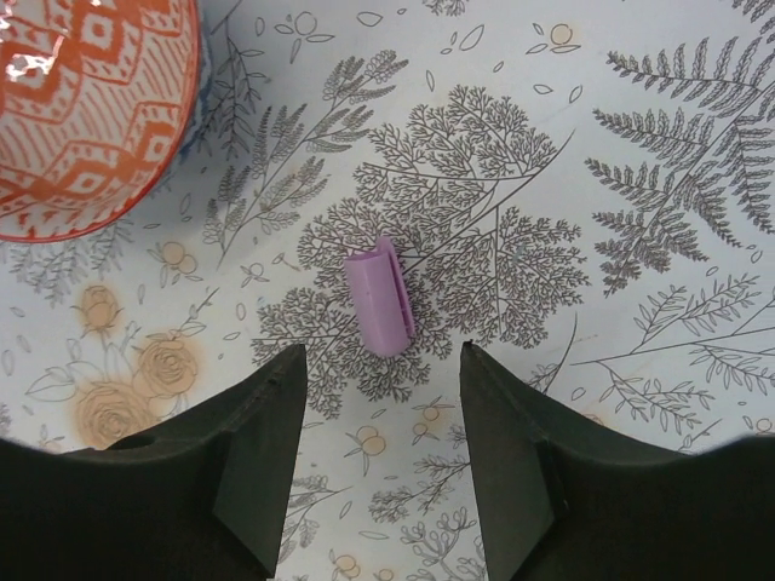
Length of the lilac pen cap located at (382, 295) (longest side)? 4.1cm
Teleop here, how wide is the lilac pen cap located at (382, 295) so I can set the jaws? 2.1cm
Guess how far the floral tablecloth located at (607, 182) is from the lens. 18.1cm
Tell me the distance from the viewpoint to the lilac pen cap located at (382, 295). 17.6cm
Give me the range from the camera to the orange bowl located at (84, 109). 18.0cm
